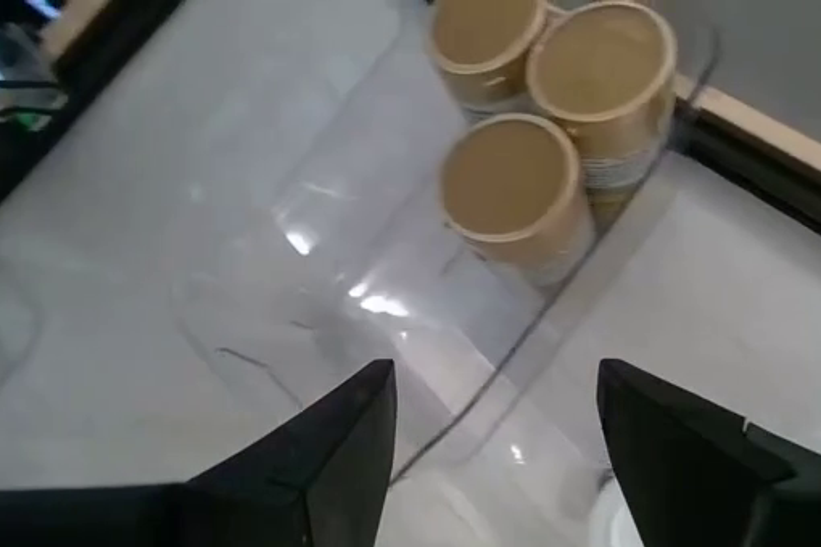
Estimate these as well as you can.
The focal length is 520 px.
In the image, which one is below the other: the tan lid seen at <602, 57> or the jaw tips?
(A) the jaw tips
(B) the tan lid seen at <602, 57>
(A) the jaw tips
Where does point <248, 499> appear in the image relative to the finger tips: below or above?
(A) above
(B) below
(B) below
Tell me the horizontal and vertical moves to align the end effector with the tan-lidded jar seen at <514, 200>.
1.4 centimeters right / 1.6 centimeters up
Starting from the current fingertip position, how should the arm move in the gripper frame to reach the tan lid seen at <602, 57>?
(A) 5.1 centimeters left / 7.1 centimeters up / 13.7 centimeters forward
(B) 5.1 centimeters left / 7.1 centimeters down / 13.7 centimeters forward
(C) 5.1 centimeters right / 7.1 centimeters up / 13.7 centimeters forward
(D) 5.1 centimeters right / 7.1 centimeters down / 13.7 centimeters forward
(C) 5.1 centimeters right / 7.1 centimeters up / 13.7 centimeters forward
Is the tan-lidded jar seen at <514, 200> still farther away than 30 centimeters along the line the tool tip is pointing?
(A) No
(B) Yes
(A) No
